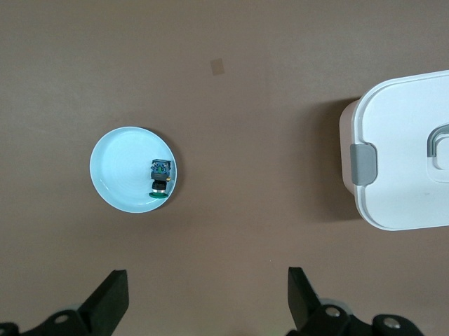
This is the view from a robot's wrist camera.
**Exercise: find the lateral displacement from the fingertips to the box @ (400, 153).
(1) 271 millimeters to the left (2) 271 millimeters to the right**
2

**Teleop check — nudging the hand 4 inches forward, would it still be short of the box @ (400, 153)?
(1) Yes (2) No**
1

